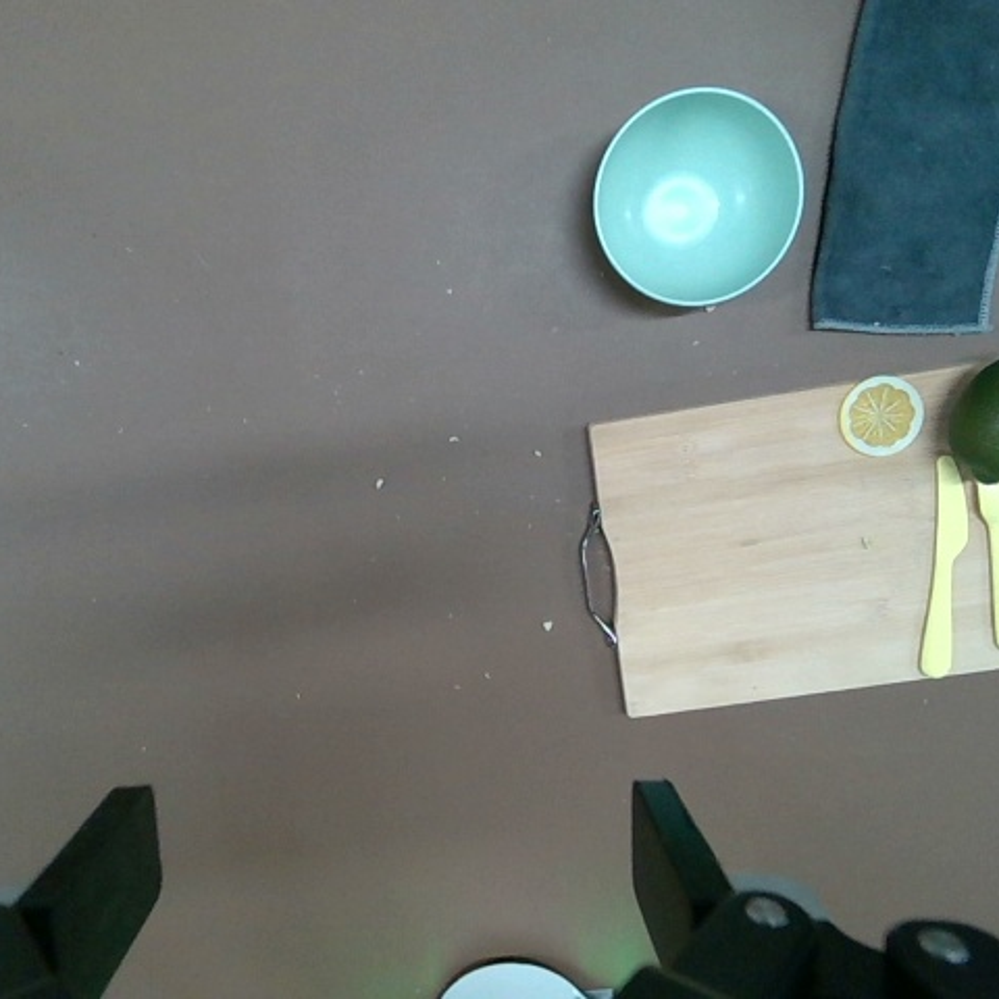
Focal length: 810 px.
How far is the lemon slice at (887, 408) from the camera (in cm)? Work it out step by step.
Actual size ≈ 5.8 cm
Opposite edges: (851, 445), (912, 385)
Size in the image = √((912 − 851)² + (445 − 385)²) = 86 px
Depth = focal length × actual size ÷ size in the image = 810 × 5.8 ÷ 86 = 54.6 cm
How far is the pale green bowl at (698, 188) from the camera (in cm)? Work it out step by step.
Actual size ≈ 13.5 cm
Opposite edges: (621, 273), (775, 119)
Size in the image = √((775 − 621)² + (273 − 119)²) = 218 px
Depth = focal length × actual size ÷ size in the image = 810 × 13.5 ÷ 218 = 50.2 cm
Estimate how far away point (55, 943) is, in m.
0.11
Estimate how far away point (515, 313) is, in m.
0.59
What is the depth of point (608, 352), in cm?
59.0
